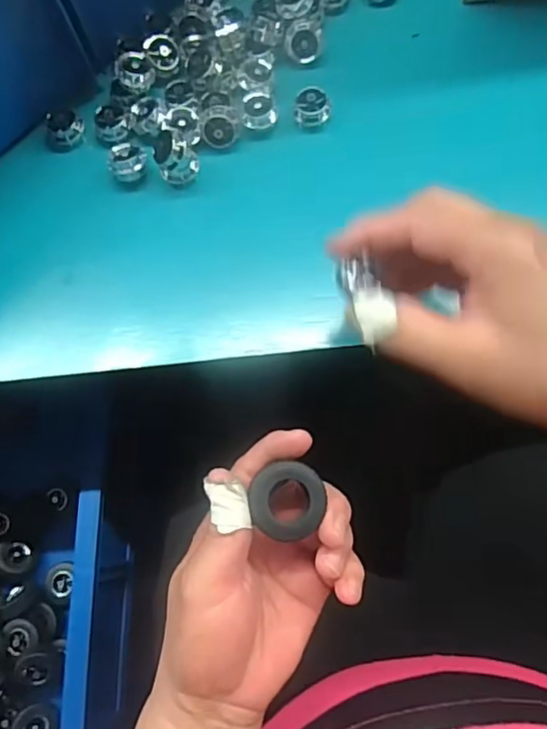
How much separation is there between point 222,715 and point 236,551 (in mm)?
81

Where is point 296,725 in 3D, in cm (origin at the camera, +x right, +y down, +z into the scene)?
(1.4, 22.2, 34.9)

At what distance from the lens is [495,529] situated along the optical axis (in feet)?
1.602

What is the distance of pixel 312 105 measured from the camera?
1.188 feet

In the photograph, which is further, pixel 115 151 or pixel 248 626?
pixel 115 151

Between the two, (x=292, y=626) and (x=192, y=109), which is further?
(x=192, y=109)

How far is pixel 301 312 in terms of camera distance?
34.3 cm

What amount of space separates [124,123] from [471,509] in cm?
42.0

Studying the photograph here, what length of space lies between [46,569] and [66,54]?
0.427m

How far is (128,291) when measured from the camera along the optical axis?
345 millimetres

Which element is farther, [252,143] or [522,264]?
[252,143]

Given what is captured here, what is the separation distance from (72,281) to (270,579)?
0.212 m

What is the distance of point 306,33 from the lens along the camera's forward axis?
14.67 inches

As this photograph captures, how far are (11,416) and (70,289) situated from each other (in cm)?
27.8

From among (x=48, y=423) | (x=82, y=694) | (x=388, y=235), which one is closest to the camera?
(x=388, y=235)

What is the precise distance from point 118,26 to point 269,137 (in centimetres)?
13.2

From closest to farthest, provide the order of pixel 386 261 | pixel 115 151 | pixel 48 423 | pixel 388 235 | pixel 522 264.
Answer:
1. pixel 522 264
2. pixel 388 235
3. pixel 386 261
4. pixel 115 151
5. pixel 48 423

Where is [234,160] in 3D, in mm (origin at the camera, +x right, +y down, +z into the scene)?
(-26, -133, 368)

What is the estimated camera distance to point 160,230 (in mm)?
360

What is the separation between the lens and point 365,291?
25.9 centimetres

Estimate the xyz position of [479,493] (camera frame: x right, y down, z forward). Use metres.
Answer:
(0.183, 0.115, 0.503)

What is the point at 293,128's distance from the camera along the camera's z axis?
14.63 inches

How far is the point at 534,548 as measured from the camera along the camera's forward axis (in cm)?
46.2
